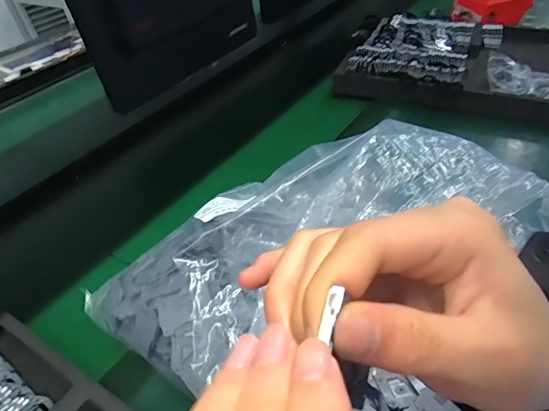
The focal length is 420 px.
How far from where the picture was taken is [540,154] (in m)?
0.61

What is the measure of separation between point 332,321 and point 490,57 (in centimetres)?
71.6

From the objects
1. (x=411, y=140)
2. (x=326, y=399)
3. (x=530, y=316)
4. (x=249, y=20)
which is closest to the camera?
(x=326, y=399)

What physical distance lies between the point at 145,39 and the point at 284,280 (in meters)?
0.63

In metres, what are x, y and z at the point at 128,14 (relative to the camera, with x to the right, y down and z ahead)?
(-0.209, -0.275, 0.627)

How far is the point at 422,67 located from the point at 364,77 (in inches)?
3.66

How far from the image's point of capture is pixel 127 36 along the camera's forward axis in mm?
637

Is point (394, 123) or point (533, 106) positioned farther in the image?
point (533, 106)

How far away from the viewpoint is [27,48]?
1.04 m

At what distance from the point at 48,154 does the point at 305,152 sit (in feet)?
2.23

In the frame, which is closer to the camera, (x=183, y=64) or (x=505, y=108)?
(x=505, y=108)

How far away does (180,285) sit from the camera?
1.274 ft

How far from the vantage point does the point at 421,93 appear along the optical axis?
0.66m

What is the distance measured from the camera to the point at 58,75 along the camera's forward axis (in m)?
0.91

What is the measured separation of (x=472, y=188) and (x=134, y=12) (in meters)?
0.56

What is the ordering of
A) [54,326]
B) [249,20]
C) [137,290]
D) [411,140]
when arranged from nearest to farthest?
[411,140], [137,290], [54,326], [249,20]

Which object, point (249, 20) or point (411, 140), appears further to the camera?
point (249, 20)

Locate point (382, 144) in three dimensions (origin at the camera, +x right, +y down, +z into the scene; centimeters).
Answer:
(7.8, -4.4, 30.2)

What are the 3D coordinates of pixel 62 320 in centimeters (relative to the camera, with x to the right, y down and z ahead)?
(-23.5, 12.9, 48.2)

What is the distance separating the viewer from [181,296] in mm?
385

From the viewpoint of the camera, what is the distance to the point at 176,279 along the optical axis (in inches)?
15.45

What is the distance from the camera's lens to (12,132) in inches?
33.91

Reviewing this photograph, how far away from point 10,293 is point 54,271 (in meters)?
0.08
